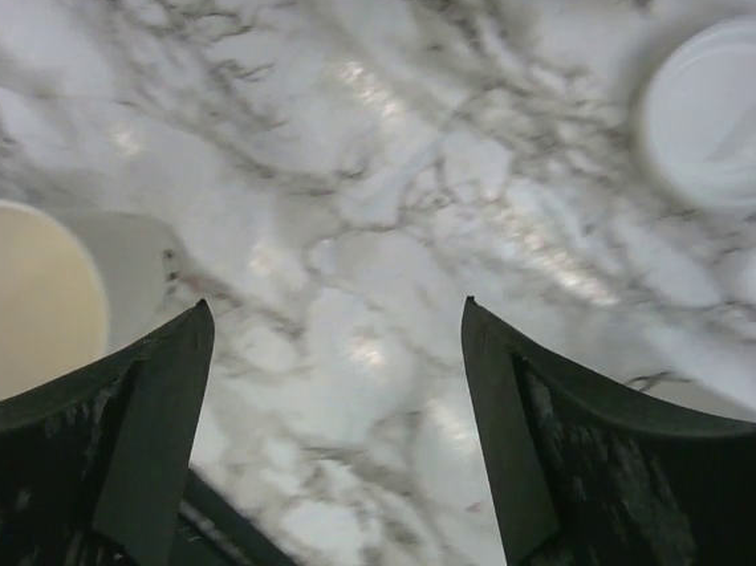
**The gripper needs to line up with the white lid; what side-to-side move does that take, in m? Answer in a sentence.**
Centering the tool tip on the white lid calls for a sideways translation of 0.184m right.

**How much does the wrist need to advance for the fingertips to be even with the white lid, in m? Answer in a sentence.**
Measured along the approach axis, the fingertips are short of the white lid by 0.138m.

